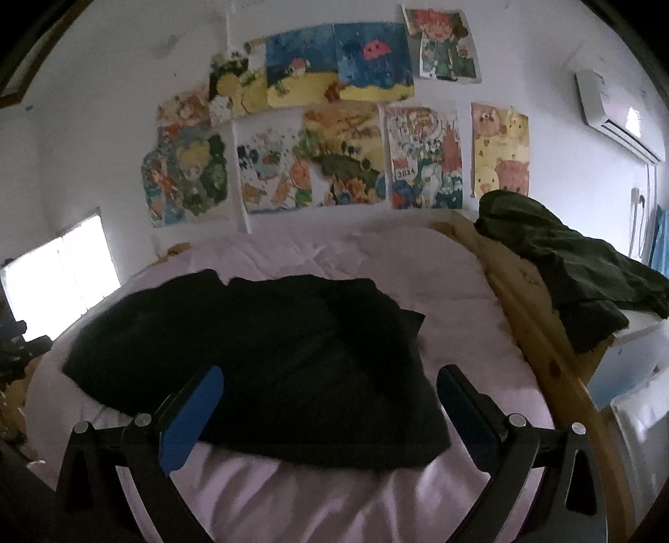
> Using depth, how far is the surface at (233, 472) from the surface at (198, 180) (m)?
0.994 m
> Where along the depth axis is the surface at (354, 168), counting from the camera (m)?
0.769 m
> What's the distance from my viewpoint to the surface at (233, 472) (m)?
0.169 m
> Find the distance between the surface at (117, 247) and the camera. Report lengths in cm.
107.3 cm
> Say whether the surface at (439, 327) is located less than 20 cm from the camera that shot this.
no
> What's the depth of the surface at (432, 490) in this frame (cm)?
13.6 cm
